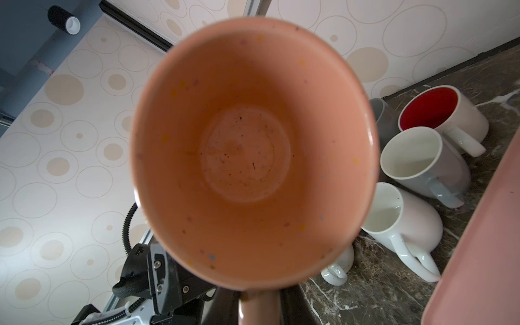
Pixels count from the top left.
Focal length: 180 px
**Would the white mug at x=421, y=160 have to shift to the right or to the left to be centred horizontally in the shot?**
Left

**Should the pink tray at x=475, y=296 go left or right if it is to be horizontally centred in this photo?**
Left

**Is the white mug at x=421, y=160 narrow enough relative to a 41 mm gripper opening? True or false?**
False

**Which direction in the image, down or up, should the white mug at x=421, y=160 be moved toward the pink tray at x=475, y=296?**
Down

